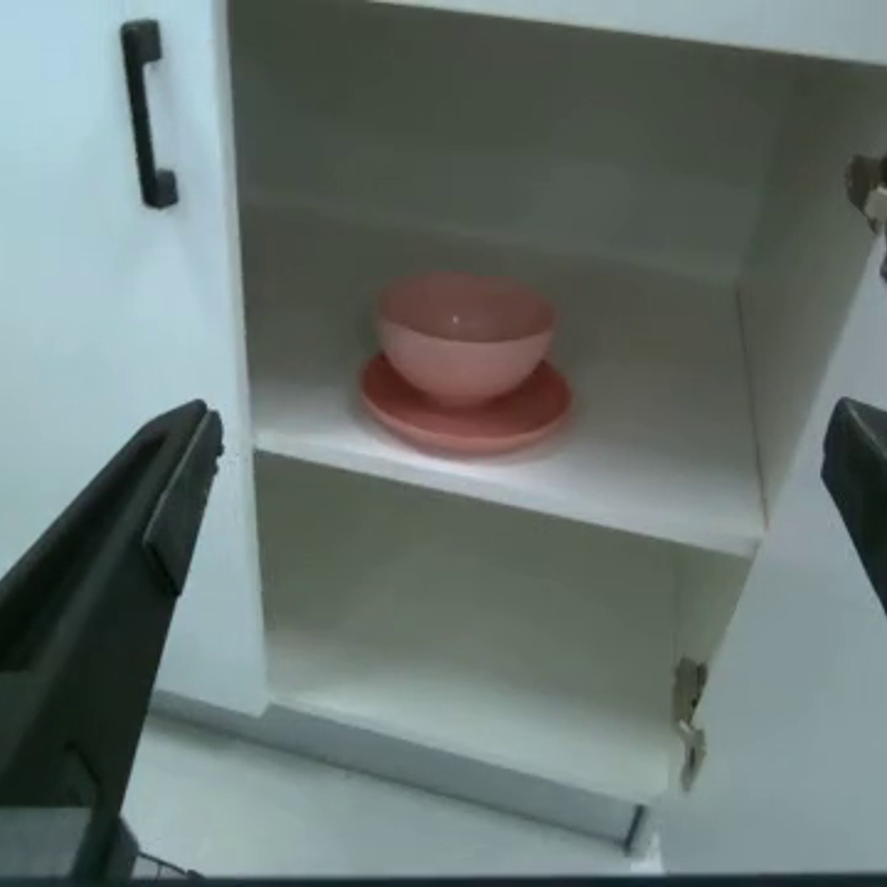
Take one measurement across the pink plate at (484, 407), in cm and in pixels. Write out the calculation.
True span ≈ 15.5 cm
Opposite edges: (364, 402), (566, 411)
Apparent span = √((566 − 364)² + (411 − 402)²) = 202 px
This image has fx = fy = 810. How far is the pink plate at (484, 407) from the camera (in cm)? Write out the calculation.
Depth = focal length × true span / apparent span = 810 × 15.5 / 202 = 62.2 cm
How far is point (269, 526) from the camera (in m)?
0.911
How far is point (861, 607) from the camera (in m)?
0.395
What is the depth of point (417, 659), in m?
0.797
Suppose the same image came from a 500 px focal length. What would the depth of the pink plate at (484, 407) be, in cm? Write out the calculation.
Depth = focal length × true span / apparent span = 500 × 15.5 / 202 = 38.4 cm
